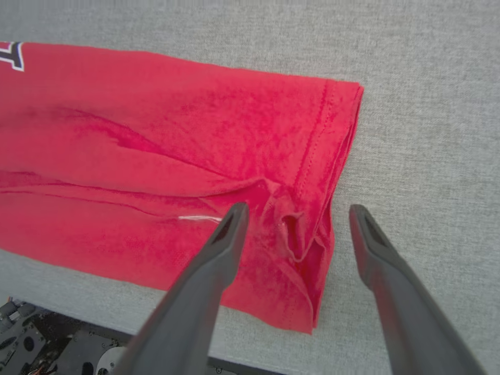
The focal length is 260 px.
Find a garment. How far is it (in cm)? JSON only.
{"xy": [116, 144], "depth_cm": 15.4}
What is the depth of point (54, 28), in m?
0.173
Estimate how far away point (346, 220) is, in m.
0.143
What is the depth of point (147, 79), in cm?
14.9
